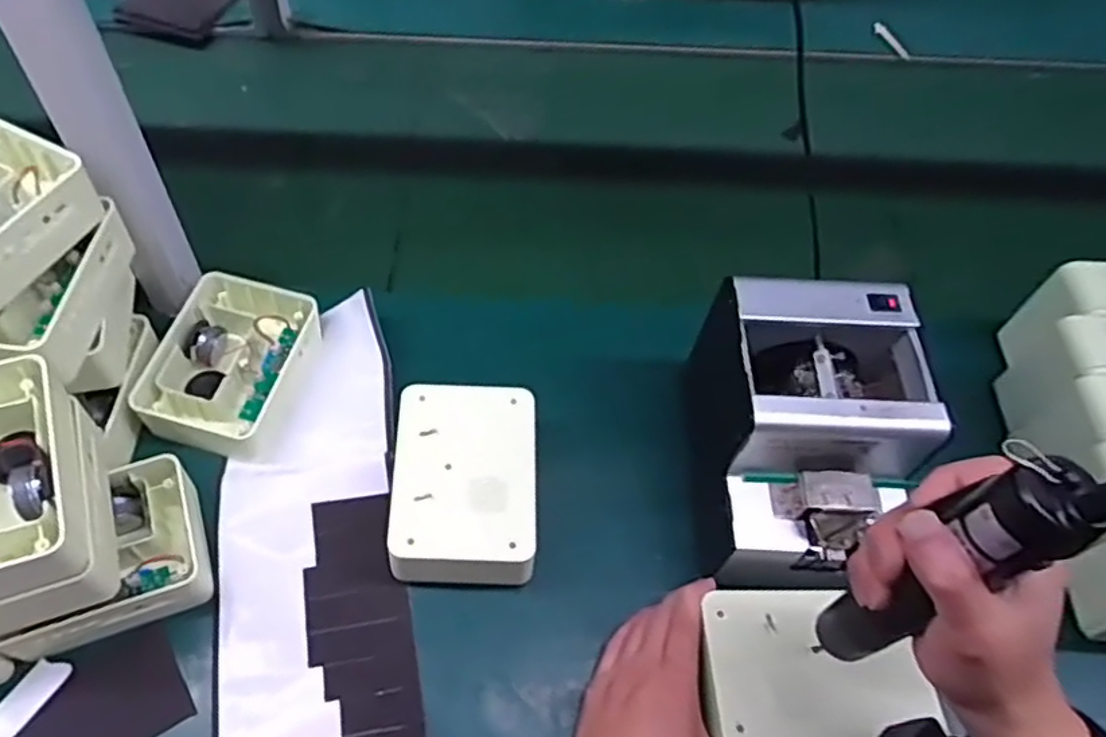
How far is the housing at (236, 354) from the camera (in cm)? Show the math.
Edges: (268, 284), (186, 445)
Actual size ≈ 15.1 cm
Apparent size = sqrt((268 - 186)^2 + (445 - 284)^2) = 181 px
Focal length ≈ 760 px
Distance = focal length * actual size / apparent size = 760 * 15.1 / 181 = 63.4 cm
